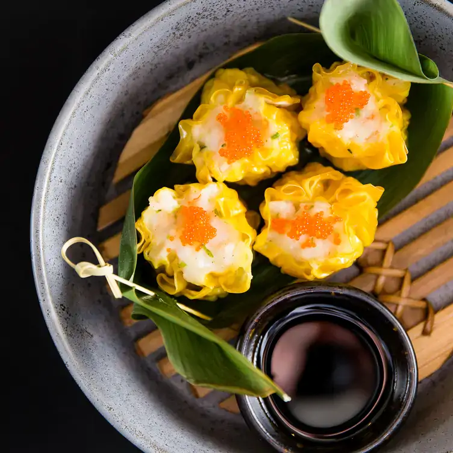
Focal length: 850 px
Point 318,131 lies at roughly 32cm from the camera.
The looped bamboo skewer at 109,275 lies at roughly 30cm from the camera.
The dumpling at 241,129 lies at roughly 32cm from the camera.
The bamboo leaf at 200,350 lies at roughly 30cm from the camera.
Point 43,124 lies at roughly 36cm from the camera.
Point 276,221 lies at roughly 32cm from the camera.
